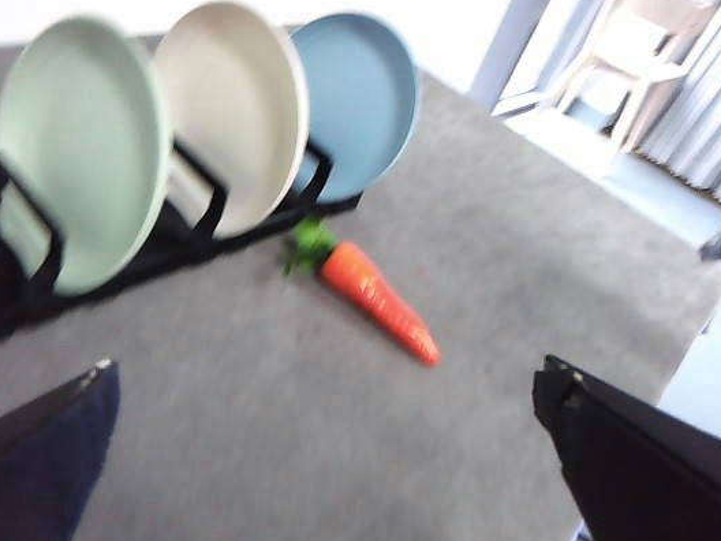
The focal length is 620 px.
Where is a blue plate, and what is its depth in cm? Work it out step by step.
Pixel: (362, 75)
Endpoints: (347, 13), (375, 179)
Span in the image = sqrt((375 - 347)**2 + (179 - 13)**2) = 168 px
True span ~ 18.2 cm
Depth = focal length * true span / span in the image = 620 * 18.2 / 168 = 67.2 cm
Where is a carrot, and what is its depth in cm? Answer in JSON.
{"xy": [343, 265], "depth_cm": 55.7}
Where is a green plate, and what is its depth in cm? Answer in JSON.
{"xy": [79, 122], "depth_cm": 50.0}
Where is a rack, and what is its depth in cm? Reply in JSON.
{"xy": [10, 301], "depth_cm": 45.2}
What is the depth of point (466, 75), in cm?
171.2
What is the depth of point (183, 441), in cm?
42.6
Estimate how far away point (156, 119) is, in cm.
43.3
